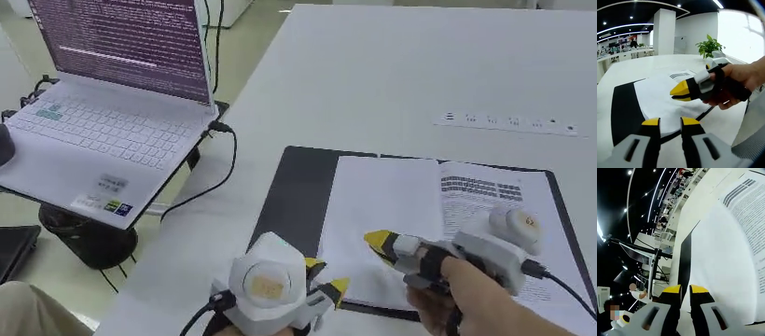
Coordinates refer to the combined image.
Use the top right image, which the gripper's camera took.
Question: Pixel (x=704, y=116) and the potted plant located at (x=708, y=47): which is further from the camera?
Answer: the potted plant located at (x=708, y=47)

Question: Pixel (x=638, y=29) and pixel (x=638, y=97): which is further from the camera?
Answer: pixel (x=638, y=29)

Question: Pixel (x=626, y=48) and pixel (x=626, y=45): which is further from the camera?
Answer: pixel (x=626, y=45)

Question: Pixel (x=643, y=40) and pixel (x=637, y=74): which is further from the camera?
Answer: pixel (x=643, y=40)

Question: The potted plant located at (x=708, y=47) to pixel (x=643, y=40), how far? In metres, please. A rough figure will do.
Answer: 6.9 m

